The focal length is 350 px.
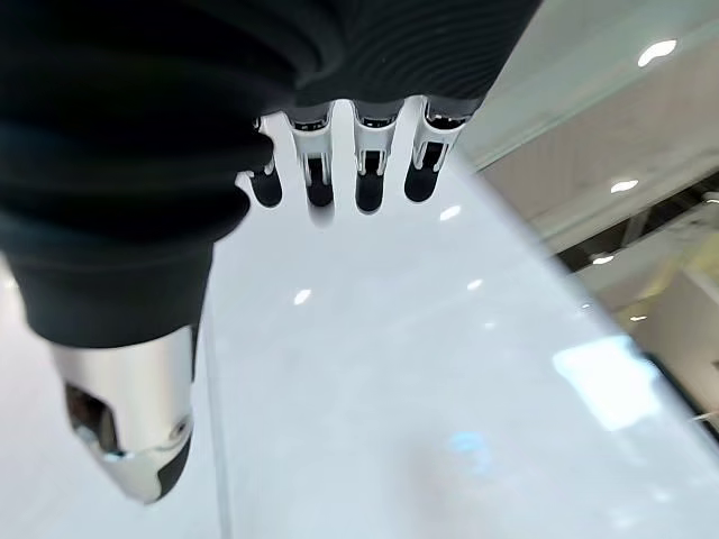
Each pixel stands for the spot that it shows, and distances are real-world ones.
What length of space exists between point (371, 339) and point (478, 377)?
161mm

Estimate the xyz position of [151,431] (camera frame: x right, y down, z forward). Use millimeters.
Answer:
(-51, 39, 94)

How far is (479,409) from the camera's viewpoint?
1.582ft

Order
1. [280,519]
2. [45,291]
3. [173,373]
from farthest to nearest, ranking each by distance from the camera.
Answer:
[280,519]
[173,373]
[45,291]

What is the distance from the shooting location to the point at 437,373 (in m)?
0.51

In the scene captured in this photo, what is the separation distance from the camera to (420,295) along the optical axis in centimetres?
56.6

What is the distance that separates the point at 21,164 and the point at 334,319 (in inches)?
20.67

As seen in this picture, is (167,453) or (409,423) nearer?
(167,453)

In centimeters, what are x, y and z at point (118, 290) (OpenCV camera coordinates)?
(-4.2, 0.1, 6.6)

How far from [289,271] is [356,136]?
1.607 ft

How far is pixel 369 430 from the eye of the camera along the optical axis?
0.49 m

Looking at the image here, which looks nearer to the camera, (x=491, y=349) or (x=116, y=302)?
(x=116, y=302)

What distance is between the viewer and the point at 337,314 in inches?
22.45

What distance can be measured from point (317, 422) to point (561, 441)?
32.0 cm

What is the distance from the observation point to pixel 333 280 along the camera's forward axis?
59.9 centimetres

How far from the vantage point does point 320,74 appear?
6.6cm

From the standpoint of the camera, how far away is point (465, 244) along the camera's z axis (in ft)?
1.97

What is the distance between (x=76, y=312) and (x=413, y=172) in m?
0.14

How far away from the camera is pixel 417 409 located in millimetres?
491

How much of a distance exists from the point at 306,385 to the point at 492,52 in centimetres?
50.2

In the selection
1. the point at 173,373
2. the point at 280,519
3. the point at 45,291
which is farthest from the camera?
the point at 280,519

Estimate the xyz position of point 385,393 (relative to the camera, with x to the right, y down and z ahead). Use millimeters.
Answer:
(63, 154, 505)

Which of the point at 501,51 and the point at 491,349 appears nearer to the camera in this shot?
the point at 501,51
